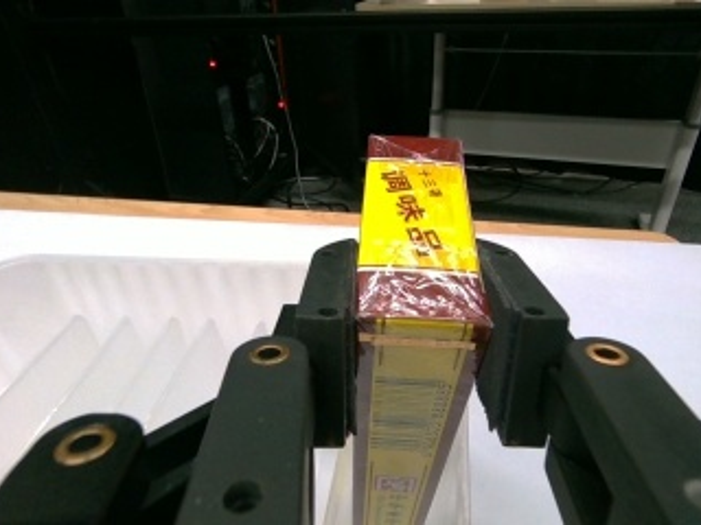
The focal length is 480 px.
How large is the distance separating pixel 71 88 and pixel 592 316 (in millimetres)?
1501

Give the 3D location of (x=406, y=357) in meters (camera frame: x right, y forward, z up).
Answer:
(0.010, 0.082, -0.016)

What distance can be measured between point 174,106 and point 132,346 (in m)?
1.521

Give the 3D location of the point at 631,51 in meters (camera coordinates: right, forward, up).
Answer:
(0.884, 1.448, 0.664)

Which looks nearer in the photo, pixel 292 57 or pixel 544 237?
pixel 544 237

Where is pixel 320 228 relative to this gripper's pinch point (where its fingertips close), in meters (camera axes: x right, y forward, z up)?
(-0.039, 0.318, 0.037)

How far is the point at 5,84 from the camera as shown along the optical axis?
1220mm

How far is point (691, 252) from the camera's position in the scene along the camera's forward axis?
1.176 ft

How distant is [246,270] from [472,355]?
167 mm

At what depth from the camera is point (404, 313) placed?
7.9 centimetres

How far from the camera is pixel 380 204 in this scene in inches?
4.00

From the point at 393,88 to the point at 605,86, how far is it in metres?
0.747

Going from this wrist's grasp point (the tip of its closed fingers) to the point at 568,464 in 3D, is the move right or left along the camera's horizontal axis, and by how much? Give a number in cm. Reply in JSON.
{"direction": "right", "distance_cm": 1.9}

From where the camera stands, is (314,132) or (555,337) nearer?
(555,337)

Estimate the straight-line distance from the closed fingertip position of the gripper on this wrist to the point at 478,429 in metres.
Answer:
0.165

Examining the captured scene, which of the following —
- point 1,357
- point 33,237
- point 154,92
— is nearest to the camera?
point 1,357

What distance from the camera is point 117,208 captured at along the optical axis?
20.63 inches

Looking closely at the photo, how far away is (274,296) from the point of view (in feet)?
0.774

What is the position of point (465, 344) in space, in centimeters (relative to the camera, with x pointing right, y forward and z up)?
(2.0, 8.0, -1.4)

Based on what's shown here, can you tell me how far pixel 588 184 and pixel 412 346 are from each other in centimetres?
216.1

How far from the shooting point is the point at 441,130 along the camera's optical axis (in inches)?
64.02

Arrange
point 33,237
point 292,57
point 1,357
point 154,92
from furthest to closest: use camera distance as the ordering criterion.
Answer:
1. point 292,57
2. point 154,92
3. point 33,237
4. point 1,357

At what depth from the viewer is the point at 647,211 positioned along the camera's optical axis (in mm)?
1751

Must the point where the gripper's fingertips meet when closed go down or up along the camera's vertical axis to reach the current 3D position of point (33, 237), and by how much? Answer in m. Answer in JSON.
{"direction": "up", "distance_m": 0.030}

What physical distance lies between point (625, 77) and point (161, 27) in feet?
4.590

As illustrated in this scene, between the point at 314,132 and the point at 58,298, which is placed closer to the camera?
the point at 58,298

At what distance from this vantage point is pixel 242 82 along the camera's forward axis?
1887mm
